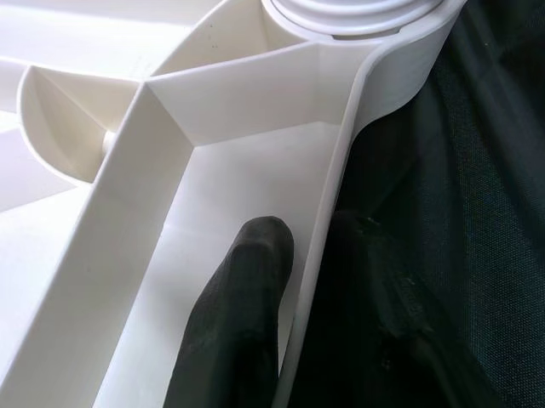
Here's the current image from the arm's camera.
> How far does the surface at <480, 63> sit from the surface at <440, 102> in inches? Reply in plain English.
The distance of the surface at <440, 102> from the surface at <480, 63> is about 1.2 in.
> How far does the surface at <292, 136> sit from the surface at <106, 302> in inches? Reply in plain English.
The distance of the surface at <106, 302> from the surface at <292, 136> is about 3.4 in.
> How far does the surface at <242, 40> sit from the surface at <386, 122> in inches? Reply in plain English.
The distance of the surface at <386, 122> from the surface at <242, 40> is about 2.6 in.
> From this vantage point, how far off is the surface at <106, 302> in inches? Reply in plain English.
The scene depth at the surface at <106, 302> is 4.2 in.
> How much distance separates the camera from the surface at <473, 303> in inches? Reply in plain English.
The surface at <473, 303> lies at roughly 4.0 in from the camera.
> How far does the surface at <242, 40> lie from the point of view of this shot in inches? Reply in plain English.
The distance between the lens and the surface at <242, 40> is 5.4 in.
